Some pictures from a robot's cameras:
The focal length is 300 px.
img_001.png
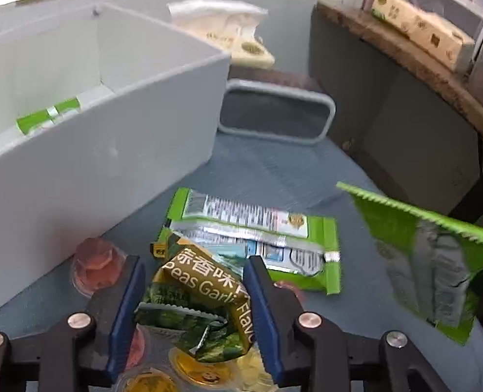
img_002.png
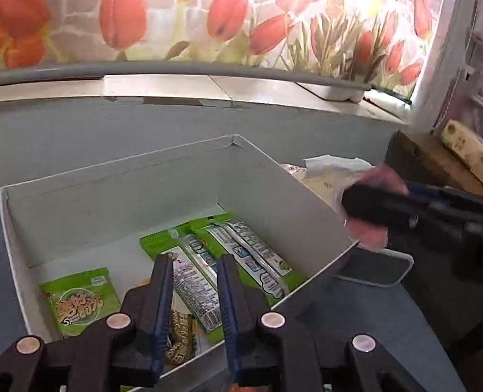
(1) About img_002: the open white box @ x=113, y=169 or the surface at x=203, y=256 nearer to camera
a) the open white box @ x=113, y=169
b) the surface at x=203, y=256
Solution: a
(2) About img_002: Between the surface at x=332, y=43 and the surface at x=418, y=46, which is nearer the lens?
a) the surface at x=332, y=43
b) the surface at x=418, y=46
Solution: a
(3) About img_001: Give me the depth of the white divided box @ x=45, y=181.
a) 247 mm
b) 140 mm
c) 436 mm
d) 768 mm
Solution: b
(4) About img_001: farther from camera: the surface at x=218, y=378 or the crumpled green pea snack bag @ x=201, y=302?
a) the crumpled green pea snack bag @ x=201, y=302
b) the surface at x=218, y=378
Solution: b
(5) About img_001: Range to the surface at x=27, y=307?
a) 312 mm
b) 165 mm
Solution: b
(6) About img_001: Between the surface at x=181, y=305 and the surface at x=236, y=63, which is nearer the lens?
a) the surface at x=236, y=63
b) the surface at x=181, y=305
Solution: b
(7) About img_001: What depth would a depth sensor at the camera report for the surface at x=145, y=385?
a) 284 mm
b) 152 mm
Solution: b
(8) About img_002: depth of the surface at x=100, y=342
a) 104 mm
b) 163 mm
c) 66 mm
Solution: c
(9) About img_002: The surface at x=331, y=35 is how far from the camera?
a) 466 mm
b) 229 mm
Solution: a
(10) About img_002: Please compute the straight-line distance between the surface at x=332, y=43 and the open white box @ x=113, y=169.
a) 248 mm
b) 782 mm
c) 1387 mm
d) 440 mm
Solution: d
